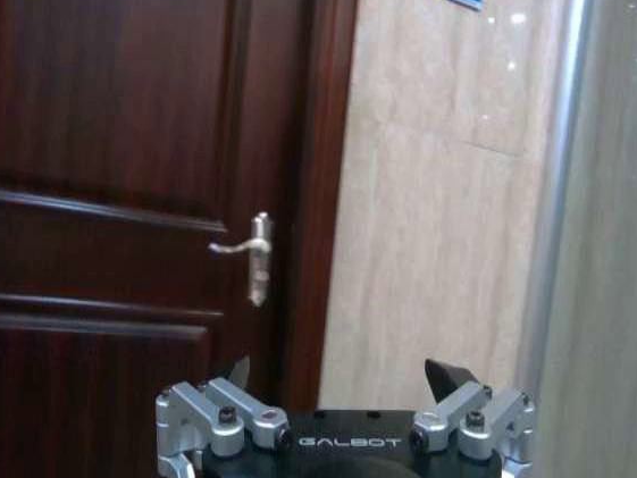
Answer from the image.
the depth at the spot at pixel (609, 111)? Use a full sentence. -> The z-distance from the camera to the spot at pixel (609, 111) is 846 mm.
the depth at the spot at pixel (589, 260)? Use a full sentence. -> The z-distance from the camera to the spot at pixel (589, 260) is 845 mm.
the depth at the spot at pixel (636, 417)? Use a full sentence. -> The z-distance from the camera to the spot at pixel (636, 417) is 929 mm.
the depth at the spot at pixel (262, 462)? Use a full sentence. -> The z-distance from the camera to the spot at pixel (262, 462) is 121 mm.
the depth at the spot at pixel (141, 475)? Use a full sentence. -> The z-distance from the camera to the spot at pixel (141, 475) is 734 mm.
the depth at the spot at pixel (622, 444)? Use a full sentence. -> The z-distance from the camera to the spot at pixel (622, 444) is 918 mm.
